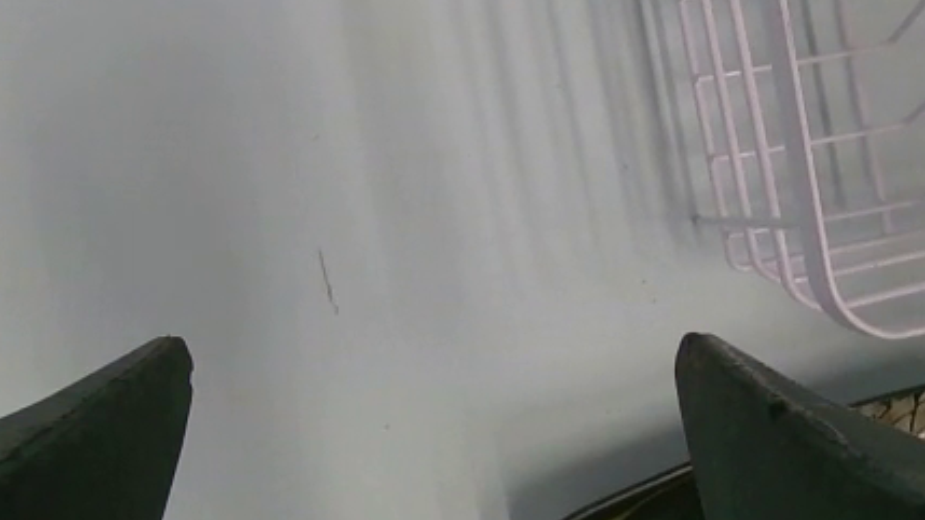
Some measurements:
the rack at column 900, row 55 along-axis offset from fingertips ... 8.1 inches
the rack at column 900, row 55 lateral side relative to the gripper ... right
